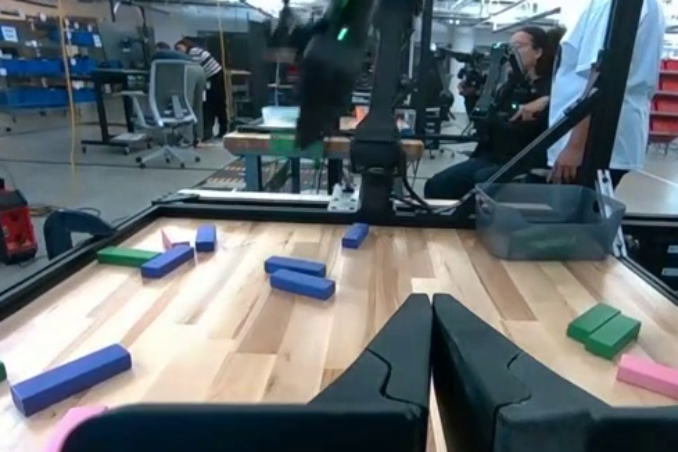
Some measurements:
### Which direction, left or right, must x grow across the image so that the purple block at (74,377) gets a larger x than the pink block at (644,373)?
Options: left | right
left

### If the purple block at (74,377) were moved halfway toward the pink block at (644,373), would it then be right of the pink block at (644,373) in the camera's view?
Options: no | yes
no

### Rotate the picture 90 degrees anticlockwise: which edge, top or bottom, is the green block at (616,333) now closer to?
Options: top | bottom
top

